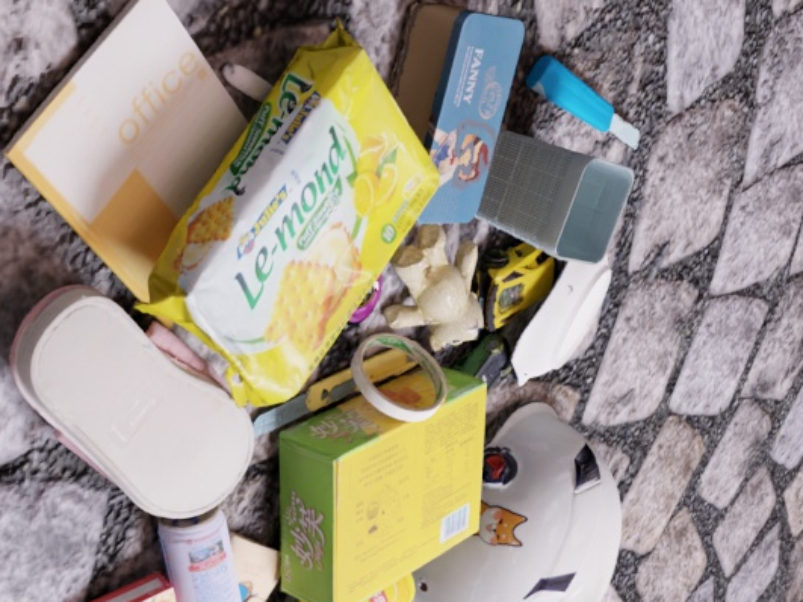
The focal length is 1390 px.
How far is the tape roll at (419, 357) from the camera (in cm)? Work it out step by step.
Endpoints: (351, 378), (446, 378)
Actual span ≈ 8.1 cm
Span in the image = 446 − 351 = 95 px
Distance = focal length × actual span ÷ span in the image = 1390 × 8.1 ÷ 95 = 118.5 cm
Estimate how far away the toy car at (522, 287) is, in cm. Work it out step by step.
Endpoints: (496, 248), (496, 330)
Actual span ≈ 7.7 cm
Span in the image = 330 − 248 = 82 px
Distance = focal length × actual span ÷ span in the image = 1390 × 7.7 ÷ 82 = 130.5 cm
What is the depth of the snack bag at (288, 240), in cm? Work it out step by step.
Endpoints: (352, 35), (152, 317)
Actual span ≈ 24.3 cm
Span in the image = √((352 − 152)² + (317 − 35)²) = 346 px
Distance = focal length × actual span ÷ span in the image = 1390 × 24.3 ÷ 346 = 97.6 cm
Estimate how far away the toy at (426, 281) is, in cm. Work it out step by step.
Endpoints: (433, 224), (433, 351)
Actual span ≈ 10.8 cm
Span in the image = 351 − 224 = 127 px
Distance = focal length × actual span ÷ span in the image = 1390 × 10.8 ÷ 127 = 118.2 cm
